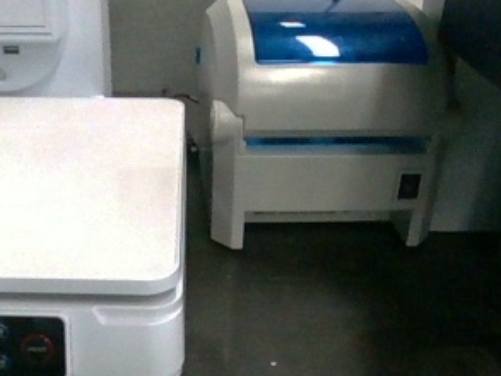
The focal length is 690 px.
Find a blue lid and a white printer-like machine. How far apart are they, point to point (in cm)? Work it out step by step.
Blue lid: at (317, 43), depth ~ 48.8 cm
White printer-like machine: at (324, 86), depth ~ 48.2 cm
Difference in the image plane ~ 3.2 cm
Depth difference = 48.8 - 48.2 = 0.6 cm
Total distance = sqrt(difference in the image plane**2 + depth difference**2) = sqrt(3.2**2 + 0.6**2) = 3.3 cm
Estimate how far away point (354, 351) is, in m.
0.443
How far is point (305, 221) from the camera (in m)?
0.587
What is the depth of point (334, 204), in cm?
52.7
